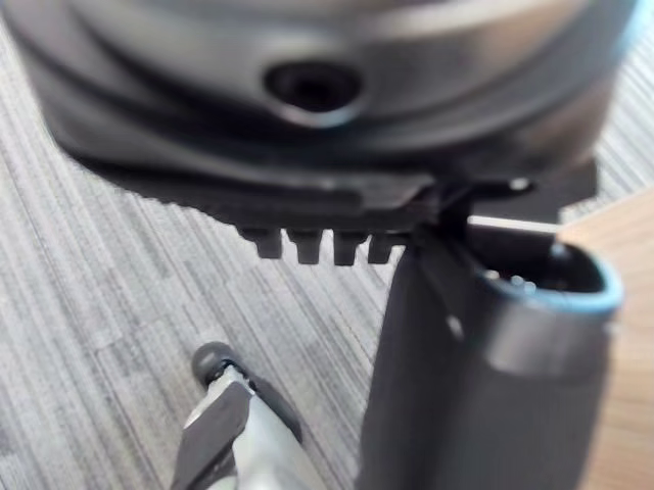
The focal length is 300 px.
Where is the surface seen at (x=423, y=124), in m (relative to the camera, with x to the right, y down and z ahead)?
(0.011, -0.019, 0.042)

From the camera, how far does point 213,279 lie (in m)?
0.511

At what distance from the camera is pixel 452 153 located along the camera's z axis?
0.044 meters

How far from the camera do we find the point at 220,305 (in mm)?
503

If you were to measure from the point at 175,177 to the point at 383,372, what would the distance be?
5.1cm

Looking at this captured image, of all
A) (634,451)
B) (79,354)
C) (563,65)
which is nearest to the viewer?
(563,65)

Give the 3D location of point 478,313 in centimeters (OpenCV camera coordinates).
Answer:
(1.9, 0.7, 4.1)

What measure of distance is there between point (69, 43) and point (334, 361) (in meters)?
0.513

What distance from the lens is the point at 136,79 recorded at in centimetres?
3.8

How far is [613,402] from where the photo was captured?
197 mm

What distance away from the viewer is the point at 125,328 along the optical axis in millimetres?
474

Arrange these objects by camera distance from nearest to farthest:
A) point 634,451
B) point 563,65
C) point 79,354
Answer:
point 563,65 → point 634,451 → point 79,354

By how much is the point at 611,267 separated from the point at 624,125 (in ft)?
2.714

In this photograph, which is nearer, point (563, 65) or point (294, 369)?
point (563, 65)

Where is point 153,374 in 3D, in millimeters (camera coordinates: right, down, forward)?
(-285, 168, 465)

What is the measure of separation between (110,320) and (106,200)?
0.199 meters

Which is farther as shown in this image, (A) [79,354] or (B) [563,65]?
(A) [79,354]

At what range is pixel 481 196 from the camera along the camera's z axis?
4.7cm

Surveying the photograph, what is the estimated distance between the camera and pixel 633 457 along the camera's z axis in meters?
0.197

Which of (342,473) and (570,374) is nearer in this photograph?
(570,374)

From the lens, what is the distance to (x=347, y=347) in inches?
20.50

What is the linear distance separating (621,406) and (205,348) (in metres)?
0.480

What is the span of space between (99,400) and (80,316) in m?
0.129
